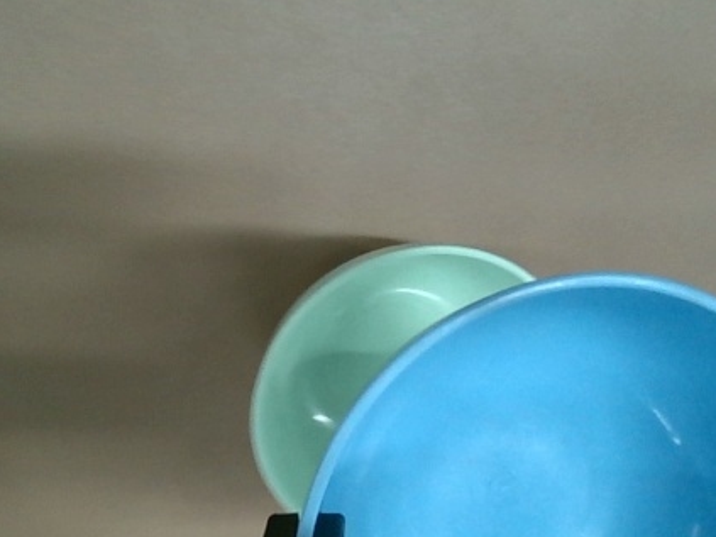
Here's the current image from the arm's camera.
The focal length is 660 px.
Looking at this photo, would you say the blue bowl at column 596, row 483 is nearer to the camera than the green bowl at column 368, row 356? Yes
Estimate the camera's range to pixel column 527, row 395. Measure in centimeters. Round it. 18
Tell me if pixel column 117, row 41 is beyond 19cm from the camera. Yes
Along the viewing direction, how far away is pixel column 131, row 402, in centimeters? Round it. 29
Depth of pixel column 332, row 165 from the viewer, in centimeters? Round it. 28
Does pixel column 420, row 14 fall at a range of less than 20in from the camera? Yes
